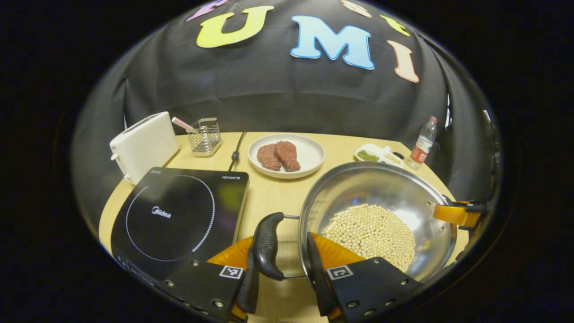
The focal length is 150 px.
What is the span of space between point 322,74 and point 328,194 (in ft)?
1.760

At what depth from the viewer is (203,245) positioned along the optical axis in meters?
0.137

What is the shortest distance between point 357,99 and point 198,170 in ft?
2.139

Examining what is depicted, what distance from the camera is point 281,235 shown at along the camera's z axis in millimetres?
216

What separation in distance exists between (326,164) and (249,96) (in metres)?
0.425

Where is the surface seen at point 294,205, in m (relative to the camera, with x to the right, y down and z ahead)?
(0.016, 0.093, 0.272)

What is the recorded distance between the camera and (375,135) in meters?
0.616

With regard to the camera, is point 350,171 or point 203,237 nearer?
point 203,237

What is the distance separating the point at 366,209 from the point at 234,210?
0.219m

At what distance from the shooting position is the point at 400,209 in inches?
7.83

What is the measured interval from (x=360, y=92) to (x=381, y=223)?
23.07 inches

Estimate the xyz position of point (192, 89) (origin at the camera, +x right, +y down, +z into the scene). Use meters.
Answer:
(-0.409, -0.369, 0.440)

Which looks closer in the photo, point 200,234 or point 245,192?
point 200,234

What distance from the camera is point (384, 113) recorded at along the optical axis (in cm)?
54.1

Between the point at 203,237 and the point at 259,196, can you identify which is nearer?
the point at 203,237

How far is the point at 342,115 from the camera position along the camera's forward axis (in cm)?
56.5

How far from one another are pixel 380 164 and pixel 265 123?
1.614ft

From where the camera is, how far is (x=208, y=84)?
0.445m

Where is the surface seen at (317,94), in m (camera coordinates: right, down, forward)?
(0.127, -0.323, 0.514)

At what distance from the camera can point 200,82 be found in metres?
0.431

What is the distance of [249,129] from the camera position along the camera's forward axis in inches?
23.58

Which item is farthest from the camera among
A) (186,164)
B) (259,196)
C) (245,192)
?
(186,164)

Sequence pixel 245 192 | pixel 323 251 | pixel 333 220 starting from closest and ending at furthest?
pixel 323 251 < pixel 333 220 < pixel 245 192
